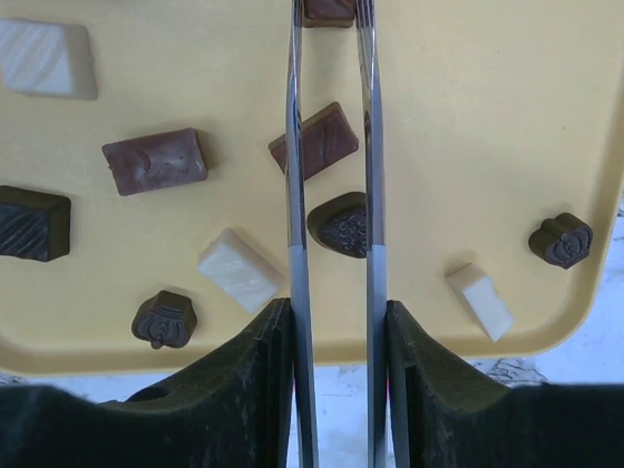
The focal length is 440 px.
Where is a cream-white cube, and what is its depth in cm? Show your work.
Position in the image: (45, 58)
Edge pixels: (43, 95), (49, 24)
Size in the image = sqrt((49 - 43)**2 + (95 - 24)**2) = 71 px
Physical size ~ 2.4 cm
Depth = focal length * physical size / size in the image = 440 * 2.4 / 71 = 14.9 cm
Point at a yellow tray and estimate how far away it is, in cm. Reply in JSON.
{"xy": [515, 84], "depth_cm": 19.5}
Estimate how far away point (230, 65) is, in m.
0.176
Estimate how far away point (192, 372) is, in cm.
8.7
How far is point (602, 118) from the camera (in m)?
0.206
